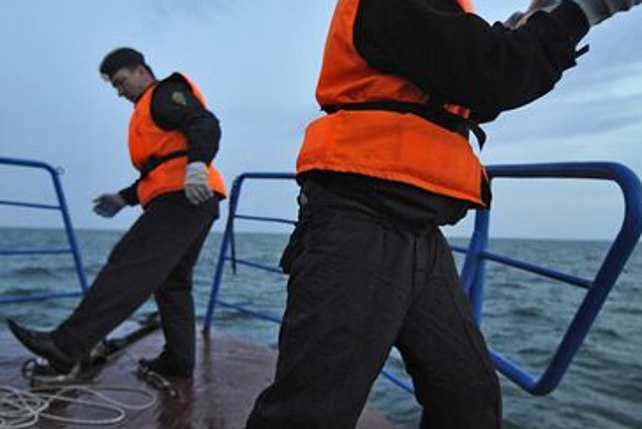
<question>Does the camera see the black trousers seen at (323, 415) at a greater distance than the man in background? Write 1 for yes and 0 for no.</question>
<answer>0</answer>
<question>Work out how far point (390, 188) is from the camera's viewpoint. Use centimeters. A rough figure will do. Write numbers in words.</question>
<answer>One hundred twenty-eight centimetres</answer>
<question>Determine whether point (362, 43) is positioned at a distance of less than 220 centimetres from the camera. Write 1 for yes and 0 for no.</question>
<answer>1</answer>
<question>how much further is point (194, 216) than point (358, 285) from the cam
Use centimeters. A rough figure will do. Write numbers in words.</question>
<answer>One hundred fifty-eight centimetres</answer>
<question>Judge whether the black boot seen at (43, 346) lies more than 100 centimetres away from the camera. Write 1 for yes and 0 for no.</question>
<answer>1</answer>
